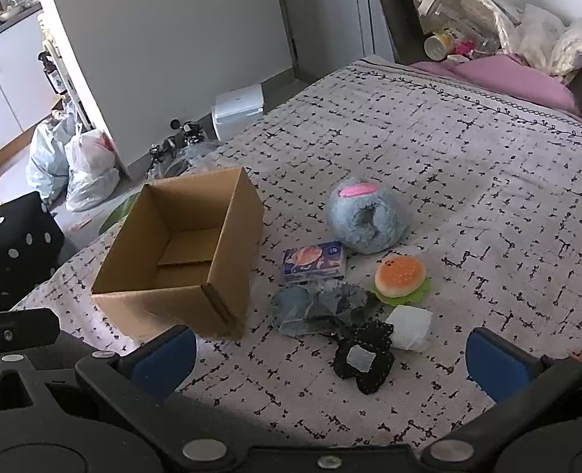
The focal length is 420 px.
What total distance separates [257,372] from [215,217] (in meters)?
0.24

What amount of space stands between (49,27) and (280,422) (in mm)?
1568

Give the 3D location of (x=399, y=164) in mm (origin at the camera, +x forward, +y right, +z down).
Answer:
(600, 159, -106)

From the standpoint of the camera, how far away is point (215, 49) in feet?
5.21

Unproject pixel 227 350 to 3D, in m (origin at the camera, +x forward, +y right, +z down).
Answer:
(0.454, -0.072, 0.126)

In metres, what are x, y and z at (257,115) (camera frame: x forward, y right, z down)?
(1.529, -0.129, -0.447)

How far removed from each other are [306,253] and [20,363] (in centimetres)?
42.2

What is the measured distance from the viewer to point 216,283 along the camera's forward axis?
400 mm

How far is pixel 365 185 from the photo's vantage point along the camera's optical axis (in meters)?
0.48

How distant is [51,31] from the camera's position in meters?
1.25

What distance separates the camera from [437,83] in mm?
717

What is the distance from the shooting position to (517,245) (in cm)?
43.4

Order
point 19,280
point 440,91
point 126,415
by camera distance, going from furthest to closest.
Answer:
point 19,280
point 440,91
point 126,415

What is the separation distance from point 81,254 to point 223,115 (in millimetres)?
1032

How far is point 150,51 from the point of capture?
141.2 centimetres

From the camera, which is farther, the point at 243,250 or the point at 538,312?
the point at 243,250

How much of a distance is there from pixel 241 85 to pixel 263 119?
108.6cm

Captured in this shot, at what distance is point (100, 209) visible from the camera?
1.52m

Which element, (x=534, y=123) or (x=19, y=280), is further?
(x=19, y=280)

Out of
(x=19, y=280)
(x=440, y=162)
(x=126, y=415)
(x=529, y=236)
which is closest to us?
(x=126, y=415)

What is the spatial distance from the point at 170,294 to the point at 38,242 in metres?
1.12

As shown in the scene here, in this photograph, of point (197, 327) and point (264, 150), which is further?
point (264, 150)

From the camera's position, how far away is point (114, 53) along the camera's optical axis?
1327 millimetres
